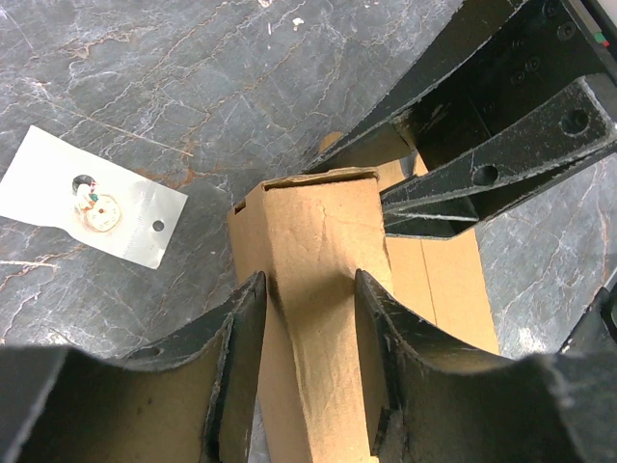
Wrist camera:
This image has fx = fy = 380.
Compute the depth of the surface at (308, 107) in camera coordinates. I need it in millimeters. 255 mm
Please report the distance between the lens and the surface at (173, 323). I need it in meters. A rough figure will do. 0.20 m
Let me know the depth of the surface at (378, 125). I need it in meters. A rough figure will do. 0.16 m
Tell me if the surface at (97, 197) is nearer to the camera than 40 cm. Yes
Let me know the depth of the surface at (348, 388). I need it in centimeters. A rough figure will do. 15 cm
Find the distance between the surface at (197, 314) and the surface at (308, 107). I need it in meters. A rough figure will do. 0.15 m
